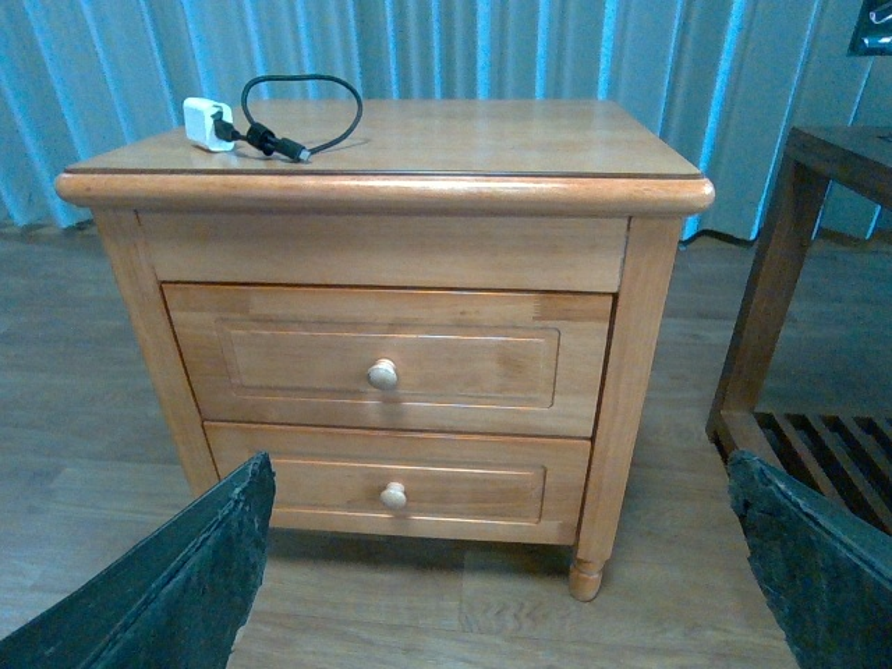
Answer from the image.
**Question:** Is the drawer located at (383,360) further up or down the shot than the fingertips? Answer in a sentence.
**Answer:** In the shot, the drawer located at (383,360) appears further up.

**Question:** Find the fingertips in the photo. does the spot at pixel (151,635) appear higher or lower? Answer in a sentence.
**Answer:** In the photo, the spot at pixel (151,635) appears lower than the fingertips.

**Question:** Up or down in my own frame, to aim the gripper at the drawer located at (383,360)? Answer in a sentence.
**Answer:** In the gripper's own frame, pointing straight at the drawer located at (383,360) requires the gripper to move down.

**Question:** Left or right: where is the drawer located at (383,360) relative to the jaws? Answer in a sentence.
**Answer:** To line up with the drawer located at (383,360), the gripper must shift left.

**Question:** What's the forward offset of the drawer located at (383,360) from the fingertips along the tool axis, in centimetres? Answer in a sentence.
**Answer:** The forward distance from the fingertips along the approach axis to the drawer located at (383,360) is 32.6 centimetres.

